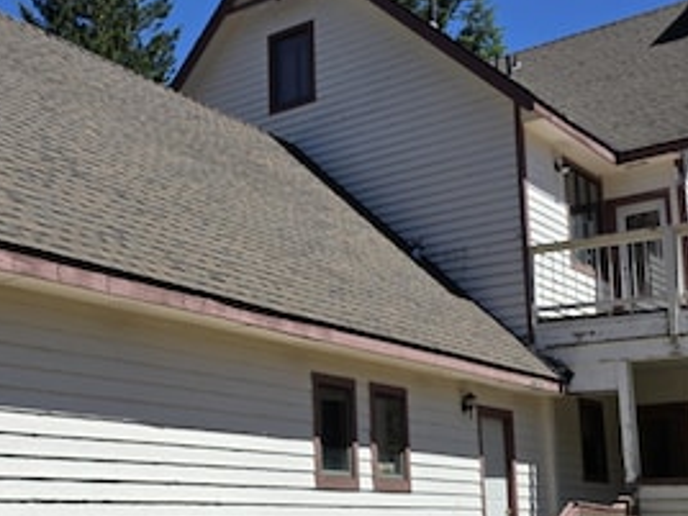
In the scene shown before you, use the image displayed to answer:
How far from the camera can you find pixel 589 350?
16453mm

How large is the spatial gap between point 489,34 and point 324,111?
66.7ft

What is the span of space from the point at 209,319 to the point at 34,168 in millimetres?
2267

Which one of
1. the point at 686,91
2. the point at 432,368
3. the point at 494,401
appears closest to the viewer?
the point at 432,368

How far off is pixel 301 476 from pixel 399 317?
2.56m

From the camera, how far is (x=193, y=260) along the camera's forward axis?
1090 cm

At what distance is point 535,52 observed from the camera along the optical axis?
25479mm

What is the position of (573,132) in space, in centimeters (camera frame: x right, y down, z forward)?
(357, -195, 1783)

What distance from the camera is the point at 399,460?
1386 centimetres

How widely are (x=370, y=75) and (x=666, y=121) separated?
503 centimetres

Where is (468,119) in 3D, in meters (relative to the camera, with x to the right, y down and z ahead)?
(1.95, -2.19, 17.95)

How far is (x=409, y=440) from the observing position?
14040 millimetres

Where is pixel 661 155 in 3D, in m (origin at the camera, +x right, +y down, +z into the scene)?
(5.16, -1.66, 18.76)

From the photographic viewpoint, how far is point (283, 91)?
2023cm

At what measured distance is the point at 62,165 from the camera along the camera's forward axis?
11176 mm

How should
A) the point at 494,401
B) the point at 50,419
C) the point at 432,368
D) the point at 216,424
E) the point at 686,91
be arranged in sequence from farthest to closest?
1. the point at 686,91
2. the point at 494,401
3. the point at 432,368
4. the point at 216,424
5. the point at 50,419

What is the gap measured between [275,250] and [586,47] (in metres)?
13.6

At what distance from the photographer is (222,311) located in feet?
34.2

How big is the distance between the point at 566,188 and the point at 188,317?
1013 cm

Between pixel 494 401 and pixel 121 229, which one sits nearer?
pixel 121 229

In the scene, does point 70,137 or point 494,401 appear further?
point 494,401

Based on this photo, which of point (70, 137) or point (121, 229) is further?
point (70, 137)

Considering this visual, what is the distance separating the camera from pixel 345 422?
43.0ft
